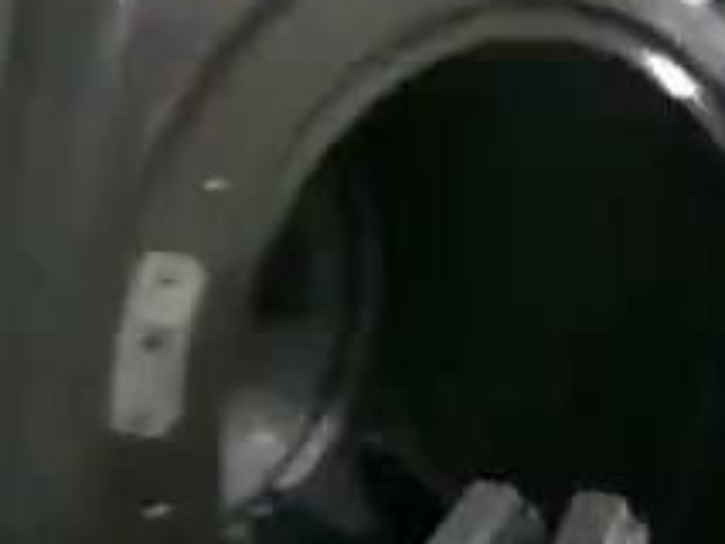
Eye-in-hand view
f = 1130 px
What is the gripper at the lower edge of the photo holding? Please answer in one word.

Nothing

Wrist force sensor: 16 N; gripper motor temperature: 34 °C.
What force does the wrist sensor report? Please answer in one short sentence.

The wrist sensor reports a force of 16 N.

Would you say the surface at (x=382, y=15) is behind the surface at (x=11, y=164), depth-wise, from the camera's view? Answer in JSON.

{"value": true}

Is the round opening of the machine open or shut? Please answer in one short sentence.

The round opening is open.

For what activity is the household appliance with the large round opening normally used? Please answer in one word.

Laundry

